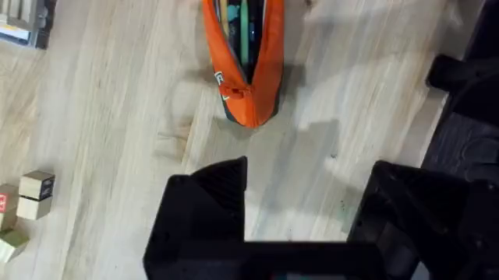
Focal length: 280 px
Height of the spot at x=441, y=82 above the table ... 0.6 inches.
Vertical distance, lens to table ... 16.9 inches.
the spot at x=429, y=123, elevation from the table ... 0.0 inches.
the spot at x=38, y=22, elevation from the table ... 1.1 inches.
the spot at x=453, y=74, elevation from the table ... 1.2 inches.
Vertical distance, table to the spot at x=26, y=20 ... 1.8 inches.
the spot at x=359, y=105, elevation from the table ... 0.0 inches.
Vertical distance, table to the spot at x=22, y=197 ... 1.2 inches.
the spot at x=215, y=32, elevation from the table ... 2.6 inches.
